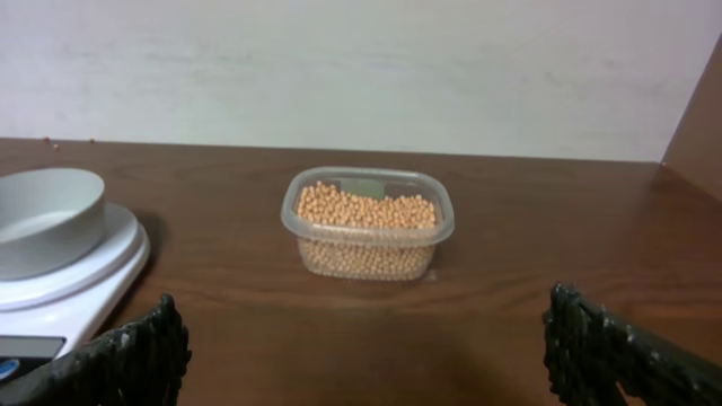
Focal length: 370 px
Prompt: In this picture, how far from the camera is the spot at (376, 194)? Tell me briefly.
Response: 0.399 metres, roughly.

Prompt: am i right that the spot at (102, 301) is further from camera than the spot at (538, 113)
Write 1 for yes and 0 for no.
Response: 0

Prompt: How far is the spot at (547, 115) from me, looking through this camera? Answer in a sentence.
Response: I'd say 0.593 metres.

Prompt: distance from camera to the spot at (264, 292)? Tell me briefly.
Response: About 0.341 metres from the camera.

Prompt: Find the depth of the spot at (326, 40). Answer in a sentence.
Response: That's 0.535 metres.

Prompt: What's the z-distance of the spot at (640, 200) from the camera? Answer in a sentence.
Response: Its depth is about 0.514 metres.

